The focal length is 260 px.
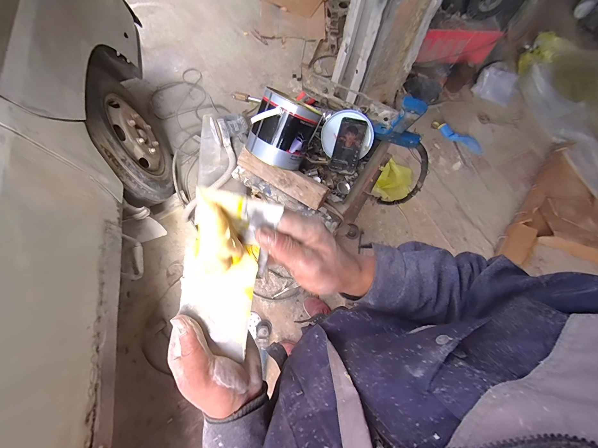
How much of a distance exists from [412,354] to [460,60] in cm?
239.9

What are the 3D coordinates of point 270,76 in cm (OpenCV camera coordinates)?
(-23.0, -118.6, 204.4)

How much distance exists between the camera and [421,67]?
6.451ft

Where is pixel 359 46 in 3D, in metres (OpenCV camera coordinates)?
(0.352, -1.034, 1.486)

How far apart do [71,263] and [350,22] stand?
1.76 m

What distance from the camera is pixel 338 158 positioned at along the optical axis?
0.74 meters

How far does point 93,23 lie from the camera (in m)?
1.20

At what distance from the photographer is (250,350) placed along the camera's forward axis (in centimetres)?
31.6

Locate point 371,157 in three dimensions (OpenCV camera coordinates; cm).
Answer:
(22.2, -20.4, 78.2)

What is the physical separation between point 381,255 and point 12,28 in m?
1.22

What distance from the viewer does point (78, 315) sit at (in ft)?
2.53

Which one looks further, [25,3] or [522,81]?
[522,81]

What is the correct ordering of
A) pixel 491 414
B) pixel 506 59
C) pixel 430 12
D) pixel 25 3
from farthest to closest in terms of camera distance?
pixel 506 59 > pixel 430 12 > pixel 25 3 > pixel 491 414

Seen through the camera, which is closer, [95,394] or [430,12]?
[95,394]

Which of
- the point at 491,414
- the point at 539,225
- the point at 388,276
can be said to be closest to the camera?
the point at 491,414

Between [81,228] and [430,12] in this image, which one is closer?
[81,228]

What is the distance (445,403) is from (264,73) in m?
2.33

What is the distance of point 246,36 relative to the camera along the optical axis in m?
2.18

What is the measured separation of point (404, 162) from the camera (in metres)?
1.82

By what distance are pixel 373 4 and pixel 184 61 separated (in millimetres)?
1514

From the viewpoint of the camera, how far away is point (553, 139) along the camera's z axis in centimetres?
182.2

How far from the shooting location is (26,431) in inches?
22.32

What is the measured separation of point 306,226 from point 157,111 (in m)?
2.07
